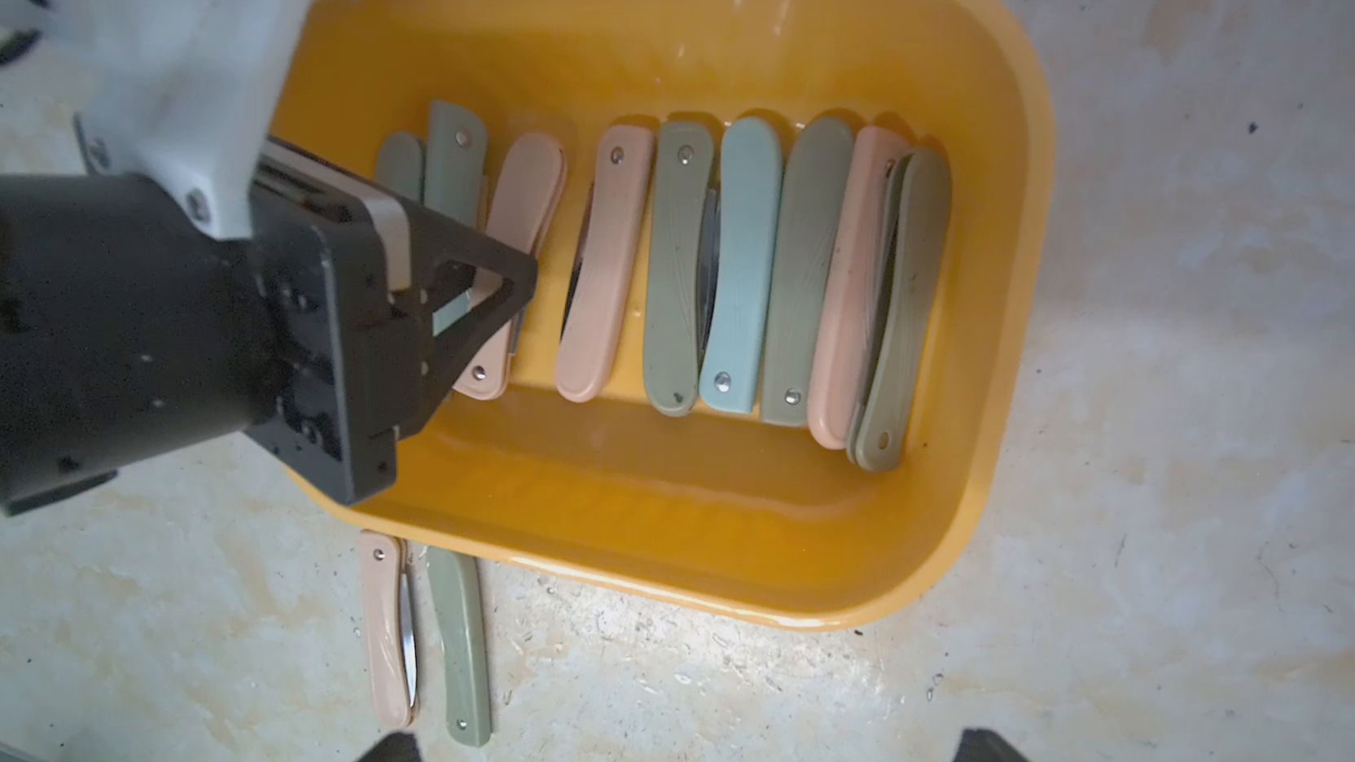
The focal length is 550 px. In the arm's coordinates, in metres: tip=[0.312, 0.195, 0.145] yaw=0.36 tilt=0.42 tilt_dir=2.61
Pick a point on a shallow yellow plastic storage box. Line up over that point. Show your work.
Shallow yellow plastic storage box: pixel (706, 511)
Where the gripper would land: (780, 517)
Error right in the image ≈ -0.029 m
Error up in the image ≈ -0.001 m
Image right, in the arm's axes = (cos(yaw), sin(yaw)) = (cos(0.36), sin(0.36)) = (0.936, 0.352)
Image up, in the arm's axes = (-sin(yaw), cos(yaw)) = (-0.352, 0.936)
Move = error right · image right + error up · image up = -0.029 · (0.936, 0.352) + (-0.001) · (-0.352, 0.936) = (-0.027, -0.011) m
New position = tip + move = (0.312, 0.195) + (-0.027, -0.011) = (0.285, 0.184) m
Distance to move = √((-0.027)² + (-0.011)²) = 0.029 m
Already lined up (within 0.02 m)? 0.029 ≥ 0.02, so no
